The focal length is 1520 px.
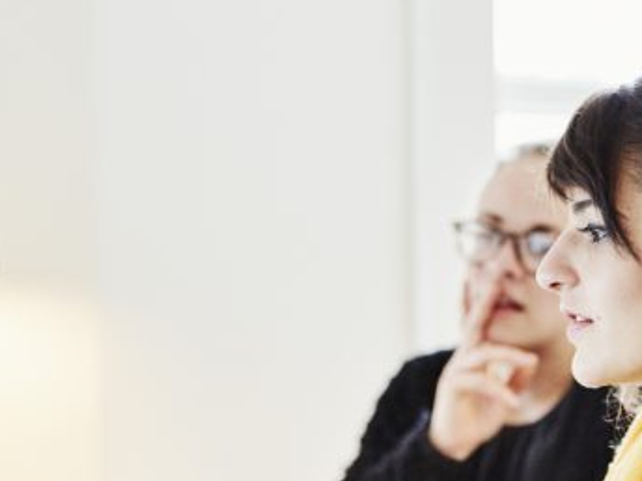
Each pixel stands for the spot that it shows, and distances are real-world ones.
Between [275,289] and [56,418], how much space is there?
1.40ft

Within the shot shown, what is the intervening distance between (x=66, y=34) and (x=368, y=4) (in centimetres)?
55

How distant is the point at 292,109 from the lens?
258 cm

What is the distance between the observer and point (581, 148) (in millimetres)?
1190

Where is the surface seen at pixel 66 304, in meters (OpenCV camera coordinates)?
(-0.41, 0.10, 2.41)

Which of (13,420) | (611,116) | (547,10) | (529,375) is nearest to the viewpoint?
(611,116)

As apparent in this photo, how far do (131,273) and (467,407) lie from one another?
79 centimetres

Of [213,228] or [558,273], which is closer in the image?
[558,273]

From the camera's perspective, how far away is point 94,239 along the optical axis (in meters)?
2.42

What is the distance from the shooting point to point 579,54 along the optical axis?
9.68 feet

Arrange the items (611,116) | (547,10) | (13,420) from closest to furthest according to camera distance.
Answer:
(611,116)
(13,420)
(547,10)

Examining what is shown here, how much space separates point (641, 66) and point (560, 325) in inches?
49.5

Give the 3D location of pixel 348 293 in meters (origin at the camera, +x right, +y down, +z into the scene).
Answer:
(0.05, 0.09, 2.61)

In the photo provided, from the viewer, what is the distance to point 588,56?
2.96 metres

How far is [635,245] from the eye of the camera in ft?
3.81

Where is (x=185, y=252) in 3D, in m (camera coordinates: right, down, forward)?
(-0.22, 0.02, 2.50)

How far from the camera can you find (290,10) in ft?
8.49

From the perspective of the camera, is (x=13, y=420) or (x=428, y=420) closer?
(x=428, y=420)

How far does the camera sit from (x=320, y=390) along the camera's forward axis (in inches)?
102

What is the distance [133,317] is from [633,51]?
3.87ft

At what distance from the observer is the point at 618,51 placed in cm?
300

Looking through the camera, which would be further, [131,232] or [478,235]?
[131,232]

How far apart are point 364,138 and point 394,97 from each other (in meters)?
0.09
